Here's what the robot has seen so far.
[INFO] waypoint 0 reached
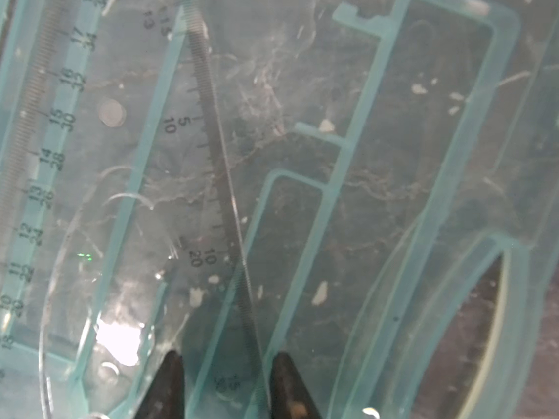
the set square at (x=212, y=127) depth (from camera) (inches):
3.5
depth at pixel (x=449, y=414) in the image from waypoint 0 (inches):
4.4
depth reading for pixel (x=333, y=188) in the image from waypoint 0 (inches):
3.8
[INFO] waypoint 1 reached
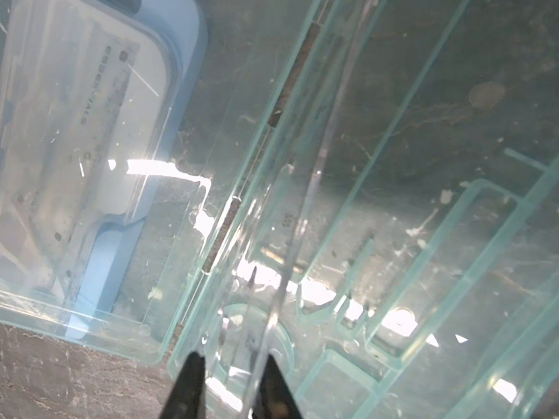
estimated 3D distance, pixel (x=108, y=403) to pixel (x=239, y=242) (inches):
6.2
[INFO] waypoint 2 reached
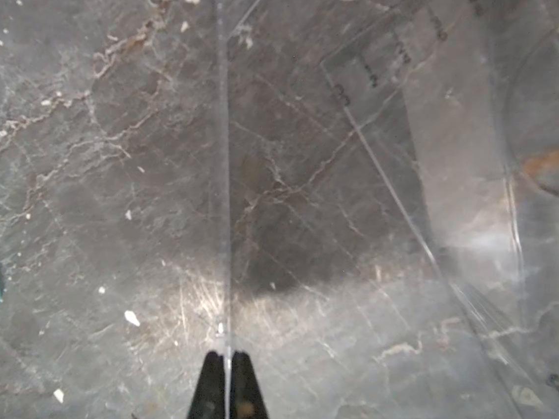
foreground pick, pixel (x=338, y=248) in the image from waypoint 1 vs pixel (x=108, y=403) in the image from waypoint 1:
pixel (x=338, y=248) in the image from waypoint 1
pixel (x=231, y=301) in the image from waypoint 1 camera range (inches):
7.0
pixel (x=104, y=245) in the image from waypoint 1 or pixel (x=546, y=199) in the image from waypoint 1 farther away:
pixel (x=104, y=245) in the image from waypoint 1
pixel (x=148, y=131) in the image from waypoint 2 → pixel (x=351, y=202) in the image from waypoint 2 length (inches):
2.7
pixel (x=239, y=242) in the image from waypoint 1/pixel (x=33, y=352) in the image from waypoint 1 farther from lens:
pixel (x=33, y=352) in the image from waypoint 1
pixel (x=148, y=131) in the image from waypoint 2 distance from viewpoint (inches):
3.9
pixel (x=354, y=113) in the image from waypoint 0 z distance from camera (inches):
3.7
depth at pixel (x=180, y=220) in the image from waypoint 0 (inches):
3.7
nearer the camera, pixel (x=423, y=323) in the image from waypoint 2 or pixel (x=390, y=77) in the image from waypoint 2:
pixel (x=390, y=77) in the image from waypoint 2
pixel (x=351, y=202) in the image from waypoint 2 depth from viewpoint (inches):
4.3
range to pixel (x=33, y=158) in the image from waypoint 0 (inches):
3.4
